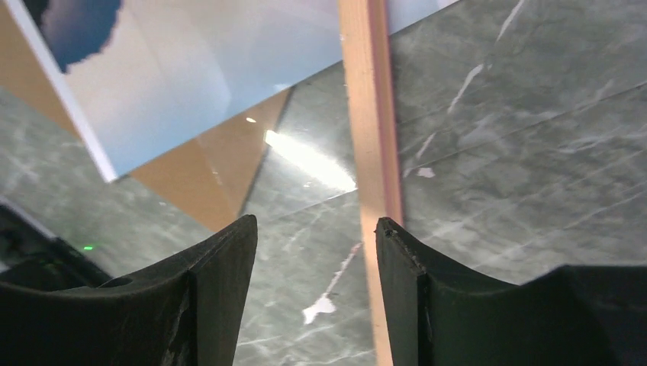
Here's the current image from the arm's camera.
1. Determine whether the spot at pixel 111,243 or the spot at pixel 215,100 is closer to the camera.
the spot at pixel 215,100
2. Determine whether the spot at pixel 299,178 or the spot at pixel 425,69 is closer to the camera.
the spot at pixel 425,69
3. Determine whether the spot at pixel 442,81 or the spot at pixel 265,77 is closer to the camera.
the spot at pixel 442,81
